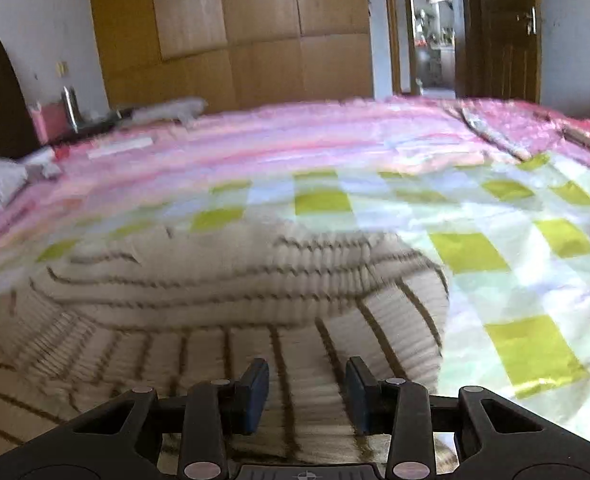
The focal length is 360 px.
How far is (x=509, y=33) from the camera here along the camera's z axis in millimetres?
1923

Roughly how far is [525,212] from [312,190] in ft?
0.785

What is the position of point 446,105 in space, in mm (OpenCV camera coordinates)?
(440, -410, 941)

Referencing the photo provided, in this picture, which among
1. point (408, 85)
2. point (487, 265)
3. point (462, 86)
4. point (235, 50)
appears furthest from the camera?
point (408, 85)

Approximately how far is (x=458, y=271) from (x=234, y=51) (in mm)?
2111

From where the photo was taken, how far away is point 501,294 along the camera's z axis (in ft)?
0.721

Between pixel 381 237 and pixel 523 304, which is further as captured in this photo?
pixel 381 237

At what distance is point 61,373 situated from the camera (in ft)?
0.632

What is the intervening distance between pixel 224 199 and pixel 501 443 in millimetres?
411

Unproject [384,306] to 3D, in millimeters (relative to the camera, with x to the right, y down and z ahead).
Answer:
(50, 36, 193)

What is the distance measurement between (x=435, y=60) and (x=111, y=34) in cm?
468.1

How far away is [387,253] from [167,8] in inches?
89.01

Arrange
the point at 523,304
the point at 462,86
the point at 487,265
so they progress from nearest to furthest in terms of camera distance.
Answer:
1. the point at 523,304
2. the point at 487,265
3. the point at 462,86

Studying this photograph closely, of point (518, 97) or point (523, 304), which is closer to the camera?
point (523, 304)

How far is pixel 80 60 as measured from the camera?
1679 mm

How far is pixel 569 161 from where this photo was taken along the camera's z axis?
0.407 metres

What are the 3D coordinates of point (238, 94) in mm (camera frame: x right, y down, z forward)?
(-351, -903, 2069)

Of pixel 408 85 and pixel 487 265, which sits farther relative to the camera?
pixel 408 85

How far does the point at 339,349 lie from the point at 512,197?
0.299 meters

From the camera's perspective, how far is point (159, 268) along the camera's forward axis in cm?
29.1

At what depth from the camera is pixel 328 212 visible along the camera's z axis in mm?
349

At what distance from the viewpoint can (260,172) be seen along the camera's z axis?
51.2 centimetres

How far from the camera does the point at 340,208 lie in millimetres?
353
